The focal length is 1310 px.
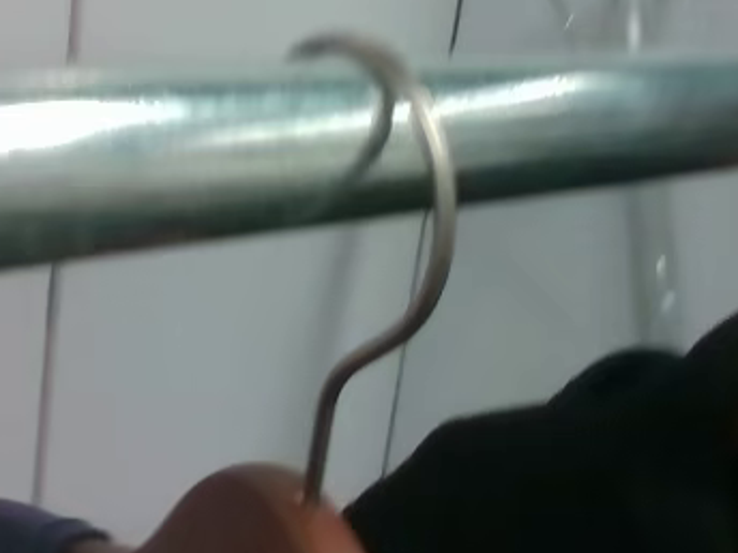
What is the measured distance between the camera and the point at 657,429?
494mm

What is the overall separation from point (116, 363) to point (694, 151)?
0.86 metres

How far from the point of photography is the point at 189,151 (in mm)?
188

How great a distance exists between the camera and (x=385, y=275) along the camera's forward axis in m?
1.21

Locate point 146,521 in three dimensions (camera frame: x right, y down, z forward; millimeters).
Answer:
(-195, 216, 1151)

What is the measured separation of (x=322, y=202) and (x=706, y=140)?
9.9cm

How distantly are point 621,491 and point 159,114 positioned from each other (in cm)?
34.2

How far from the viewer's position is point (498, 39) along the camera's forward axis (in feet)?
3.77

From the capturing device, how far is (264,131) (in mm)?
197

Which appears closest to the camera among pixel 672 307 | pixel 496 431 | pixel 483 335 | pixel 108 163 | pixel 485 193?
pixel 108 163

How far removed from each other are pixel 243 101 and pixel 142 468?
38.23 inches

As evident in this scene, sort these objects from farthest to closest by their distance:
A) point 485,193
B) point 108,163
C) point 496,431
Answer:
point 496,431
point 485,193
point 108,163

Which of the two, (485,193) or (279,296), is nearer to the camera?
(485,193)

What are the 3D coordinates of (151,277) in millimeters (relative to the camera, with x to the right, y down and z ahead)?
(-178, 1, 1067)

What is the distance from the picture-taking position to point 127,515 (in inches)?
44.81

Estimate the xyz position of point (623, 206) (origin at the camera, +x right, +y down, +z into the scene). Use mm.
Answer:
(200, -55, 1047)

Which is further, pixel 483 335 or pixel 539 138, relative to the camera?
pixel 483 335

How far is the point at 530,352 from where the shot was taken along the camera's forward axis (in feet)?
3.78

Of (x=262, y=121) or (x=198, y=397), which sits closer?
(x=262, y=121)

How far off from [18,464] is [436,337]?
399 millimetres

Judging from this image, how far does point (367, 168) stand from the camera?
20.8 cm

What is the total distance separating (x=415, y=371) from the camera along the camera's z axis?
1.26m
